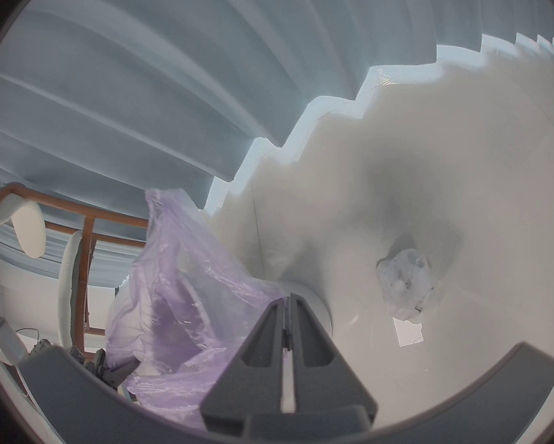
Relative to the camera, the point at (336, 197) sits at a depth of 325 mm.
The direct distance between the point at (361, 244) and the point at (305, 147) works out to 264 mm.
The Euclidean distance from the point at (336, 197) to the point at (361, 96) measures 265 mm.
